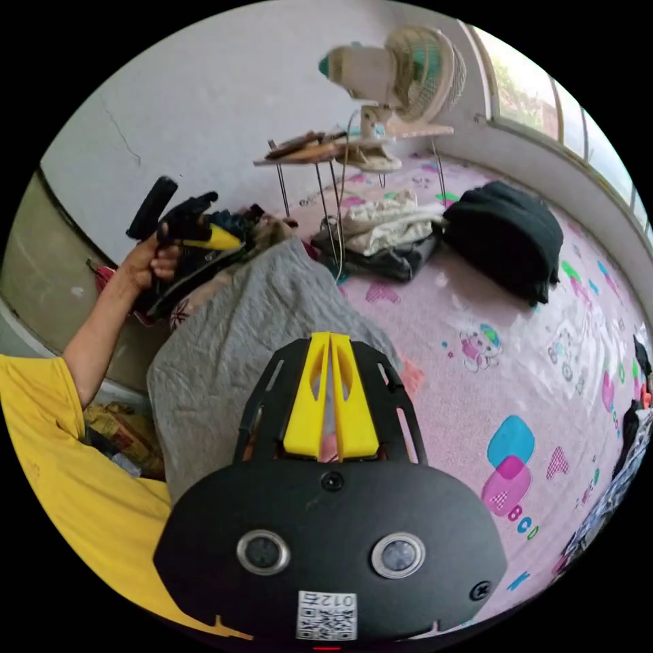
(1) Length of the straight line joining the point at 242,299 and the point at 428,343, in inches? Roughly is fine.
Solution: 16in.
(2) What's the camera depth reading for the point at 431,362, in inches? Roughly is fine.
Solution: 16in.
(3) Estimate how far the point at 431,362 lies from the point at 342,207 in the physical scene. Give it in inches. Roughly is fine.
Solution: 31in.
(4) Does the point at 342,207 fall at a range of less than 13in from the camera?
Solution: No.
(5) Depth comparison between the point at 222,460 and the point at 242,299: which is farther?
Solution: The point at 242,299.
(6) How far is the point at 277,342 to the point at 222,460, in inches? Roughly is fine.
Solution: 7in.
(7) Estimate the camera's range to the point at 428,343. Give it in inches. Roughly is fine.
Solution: 17in.
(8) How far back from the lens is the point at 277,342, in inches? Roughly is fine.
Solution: 10in.
